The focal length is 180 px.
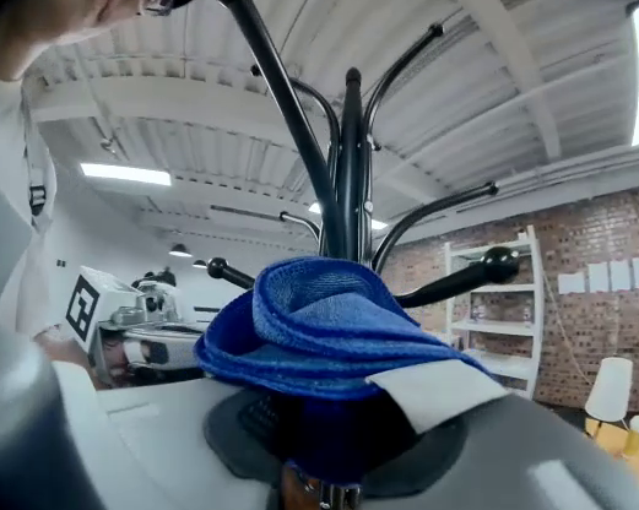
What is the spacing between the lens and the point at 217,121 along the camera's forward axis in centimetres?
122.8

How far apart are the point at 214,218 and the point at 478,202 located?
429.1 centimetres

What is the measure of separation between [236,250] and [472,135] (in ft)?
22.07

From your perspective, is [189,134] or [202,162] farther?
[202,162]

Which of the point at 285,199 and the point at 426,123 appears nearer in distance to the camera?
the point at 426,123

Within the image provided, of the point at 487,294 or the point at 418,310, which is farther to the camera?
the point at 418,310

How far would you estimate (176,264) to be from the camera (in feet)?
17.47

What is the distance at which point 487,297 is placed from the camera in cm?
168.7

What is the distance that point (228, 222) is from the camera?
3491 mm

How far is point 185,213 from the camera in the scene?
3904 mm

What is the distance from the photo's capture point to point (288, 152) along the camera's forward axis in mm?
2041

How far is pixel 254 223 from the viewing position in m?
3.55

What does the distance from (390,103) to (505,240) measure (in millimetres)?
1991

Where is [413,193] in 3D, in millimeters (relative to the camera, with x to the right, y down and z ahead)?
(1093, -748, 1972)

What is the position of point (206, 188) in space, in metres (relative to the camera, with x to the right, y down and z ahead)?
(-1.826, -1.087, 2.740)

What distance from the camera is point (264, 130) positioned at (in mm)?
1344

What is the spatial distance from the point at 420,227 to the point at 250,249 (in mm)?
5546
